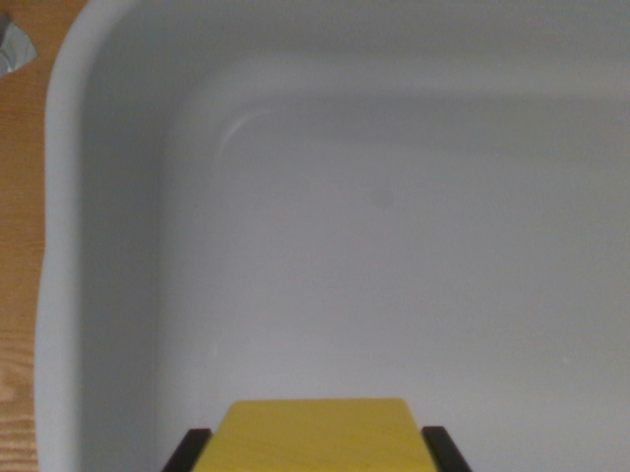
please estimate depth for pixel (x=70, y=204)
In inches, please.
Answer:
In camera coordinates, pixel (x=70, y=204) has a depth of 11.7 inches.
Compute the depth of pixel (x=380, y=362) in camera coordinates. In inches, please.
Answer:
In camera coordinates, pixel (x=380, y=362) has a depth of 16.0 inches.
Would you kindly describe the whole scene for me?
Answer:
A shallow, pale grey container with rounded corners fills most of the view, and it looks empty. Brown wood grain shows along the left side, with part of a small silvery object at the top left. A yellow gripper part with dark pieces on either side reaches in from the bottom edge.
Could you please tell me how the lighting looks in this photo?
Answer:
The lighting is soft and rather dim, with no harsh shadows.
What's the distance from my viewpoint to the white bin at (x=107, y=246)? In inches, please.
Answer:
From the viewpoint of this photo, the white bin at (x=107, y=246) is 13.0 inches away.
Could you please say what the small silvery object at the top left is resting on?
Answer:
The brown wooden surface
